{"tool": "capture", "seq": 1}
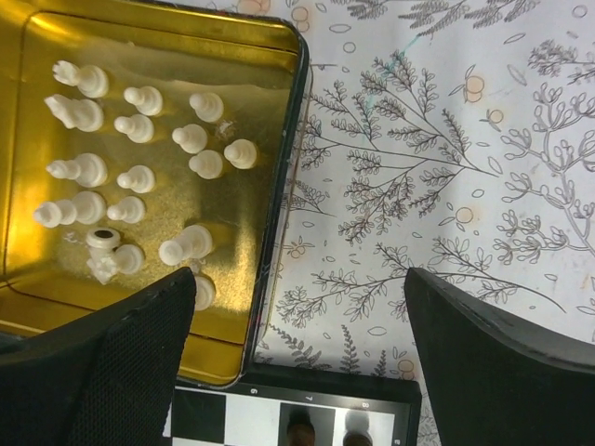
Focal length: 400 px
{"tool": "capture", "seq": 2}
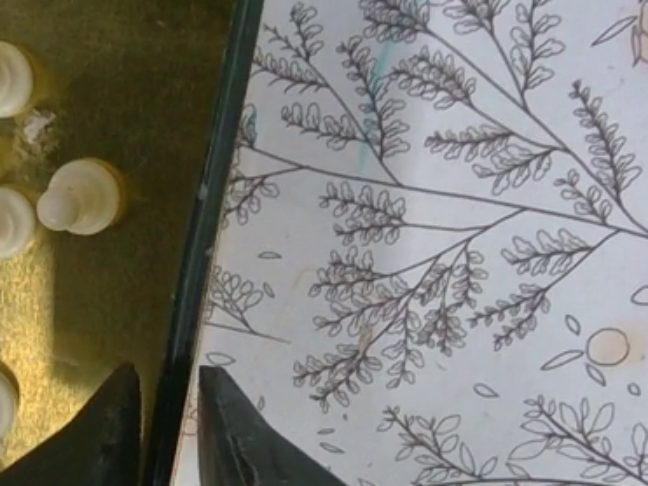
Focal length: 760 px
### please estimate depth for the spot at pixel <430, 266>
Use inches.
about 6.9 inches

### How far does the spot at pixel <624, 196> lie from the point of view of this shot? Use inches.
about 6.9 inches

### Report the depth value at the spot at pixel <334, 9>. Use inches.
about 6.5 inches

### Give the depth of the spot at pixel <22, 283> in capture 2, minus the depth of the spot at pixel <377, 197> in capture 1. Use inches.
-2.4 inches

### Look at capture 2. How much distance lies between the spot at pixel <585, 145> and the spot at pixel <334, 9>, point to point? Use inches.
about 2.4 inches

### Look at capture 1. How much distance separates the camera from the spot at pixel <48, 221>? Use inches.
about 8.0 inches

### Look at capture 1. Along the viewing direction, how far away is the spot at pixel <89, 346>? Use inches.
about 3.0 inches

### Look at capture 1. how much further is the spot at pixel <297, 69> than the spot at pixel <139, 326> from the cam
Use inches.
about 2.8 inches

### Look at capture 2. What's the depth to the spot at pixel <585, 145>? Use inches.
about 6.8 inches

